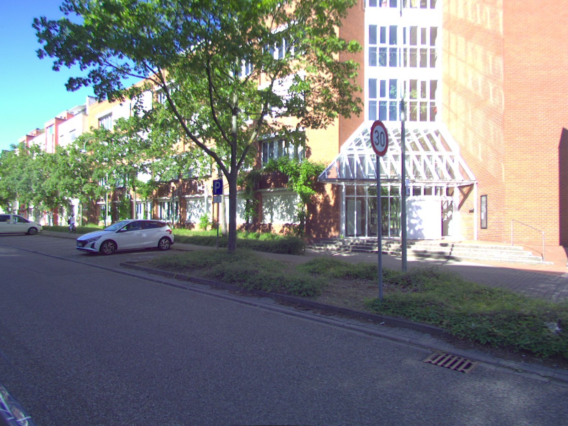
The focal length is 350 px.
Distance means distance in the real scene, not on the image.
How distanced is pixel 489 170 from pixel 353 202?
7008 mm

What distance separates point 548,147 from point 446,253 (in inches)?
291

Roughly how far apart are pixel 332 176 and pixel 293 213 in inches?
148

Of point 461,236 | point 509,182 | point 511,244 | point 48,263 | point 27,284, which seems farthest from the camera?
point 461,236

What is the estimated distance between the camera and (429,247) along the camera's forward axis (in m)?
16.0

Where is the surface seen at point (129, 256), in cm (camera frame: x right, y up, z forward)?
(-622, -170, 1409)

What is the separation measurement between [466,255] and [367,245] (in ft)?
15.0

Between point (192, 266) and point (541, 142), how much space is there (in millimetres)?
16848

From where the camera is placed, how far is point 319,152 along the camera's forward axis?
20.8 metres

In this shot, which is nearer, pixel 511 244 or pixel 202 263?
pixel 202 263

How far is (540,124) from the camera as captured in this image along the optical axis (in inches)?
663

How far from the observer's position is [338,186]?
20026mm

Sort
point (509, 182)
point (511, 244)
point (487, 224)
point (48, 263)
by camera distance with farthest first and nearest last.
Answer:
point (487, 224), point (509, 182), point (511, 244), point (48, 263)

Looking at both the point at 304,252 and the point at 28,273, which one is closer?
the point at 28,273

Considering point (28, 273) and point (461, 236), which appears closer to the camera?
point (28, 273)

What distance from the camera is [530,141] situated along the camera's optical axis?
1674 centimetres

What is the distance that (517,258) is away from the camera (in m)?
13.3

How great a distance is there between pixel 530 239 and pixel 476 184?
361 centimetres

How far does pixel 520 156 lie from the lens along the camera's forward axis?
16.7 m

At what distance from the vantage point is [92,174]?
108 ft

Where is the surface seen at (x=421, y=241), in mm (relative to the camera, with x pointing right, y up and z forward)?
(6392, -1305, 16587)

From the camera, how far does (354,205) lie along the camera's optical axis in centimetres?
2009

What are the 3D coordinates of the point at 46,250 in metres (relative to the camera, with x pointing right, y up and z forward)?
(-11.67, -1.79, 17.10)
